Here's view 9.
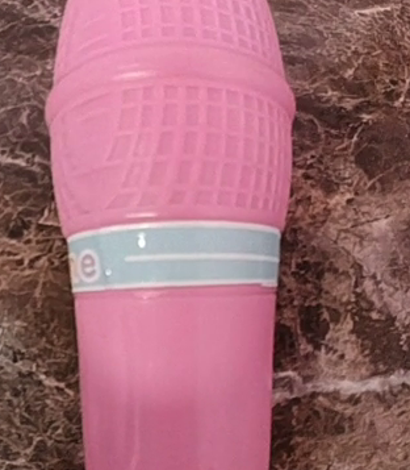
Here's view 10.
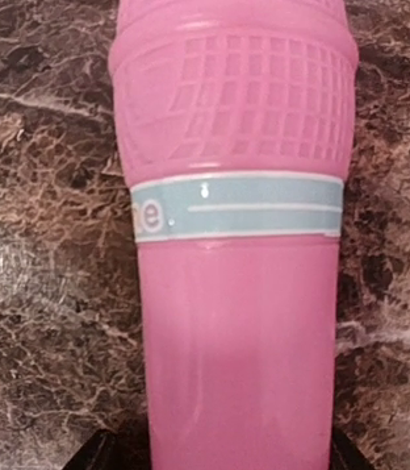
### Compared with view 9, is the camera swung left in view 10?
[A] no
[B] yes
B

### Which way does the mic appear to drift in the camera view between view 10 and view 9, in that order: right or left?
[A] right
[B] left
B

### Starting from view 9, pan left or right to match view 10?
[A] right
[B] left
B

